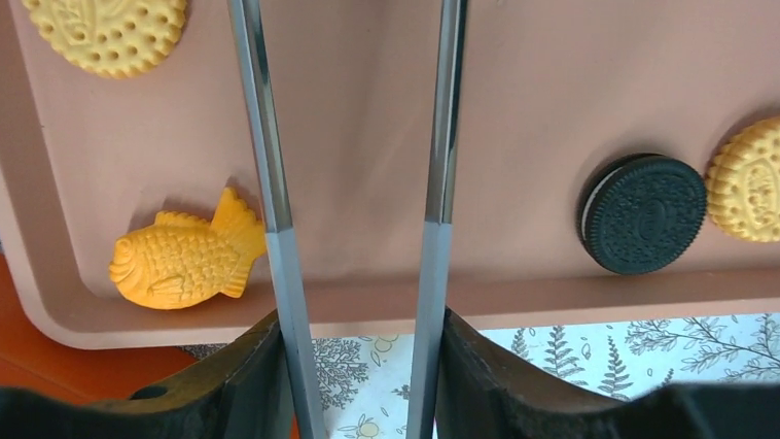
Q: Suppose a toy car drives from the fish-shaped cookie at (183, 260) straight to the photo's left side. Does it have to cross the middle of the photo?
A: no
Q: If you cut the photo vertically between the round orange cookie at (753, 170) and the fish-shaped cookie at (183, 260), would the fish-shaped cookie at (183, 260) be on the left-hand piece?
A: yes
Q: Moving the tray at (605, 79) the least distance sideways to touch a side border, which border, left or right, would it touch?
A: right
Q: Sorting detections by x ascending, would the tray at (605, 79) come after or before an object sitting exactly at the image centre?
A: after
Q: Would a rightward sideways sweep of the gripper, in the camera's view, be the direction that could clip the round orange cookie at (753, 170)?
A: yes
